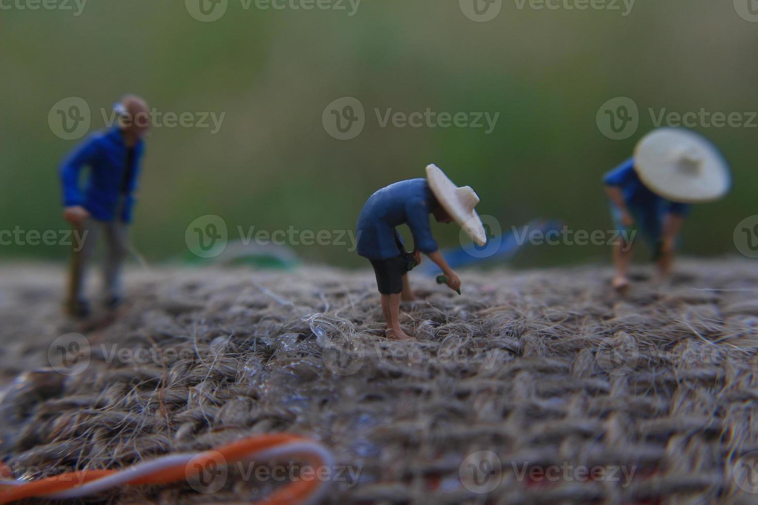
What distance separates the white straw hat at [681, 166] from the camera? Use inches. Roughly is fine.
2 inches
